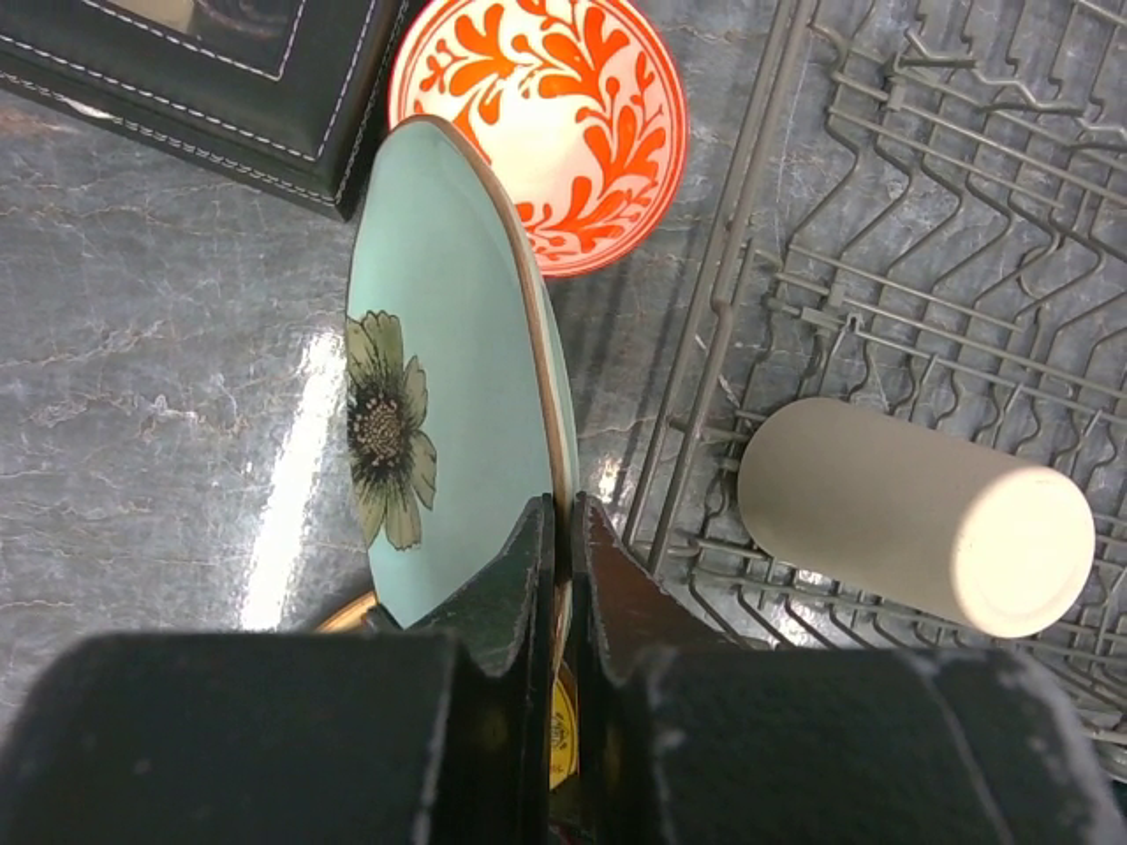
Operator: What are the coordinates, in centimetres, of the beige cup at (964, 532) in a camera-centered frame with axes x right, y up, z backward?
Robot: (12.9, -3.6, -22.6)
